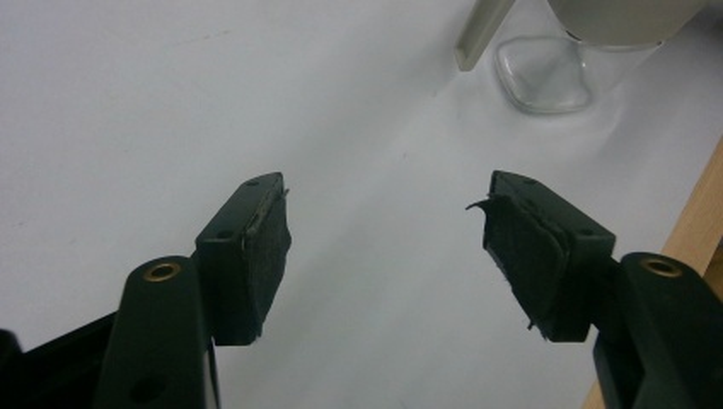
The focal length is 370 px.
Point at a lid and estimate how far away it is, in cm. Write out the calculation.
Position in the image: (481, 34)
Endpoints: (466, 22), (491, 38)
Apparent size = sqrt((491 - 466)**2 + (38 - 22)**2) = 30 px
Physical size ~ 1.9 cm
Depth = focal length * physical size / apparent size = 370 * 1.9 / 30 = 23.4 cm
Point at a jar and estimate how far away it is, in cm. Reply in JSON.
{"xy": [548, 72], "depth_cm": 27.8}
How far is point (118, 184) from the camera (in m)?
0.219
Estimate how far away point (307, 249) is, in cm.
21.5
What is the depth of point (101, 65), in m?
0.248
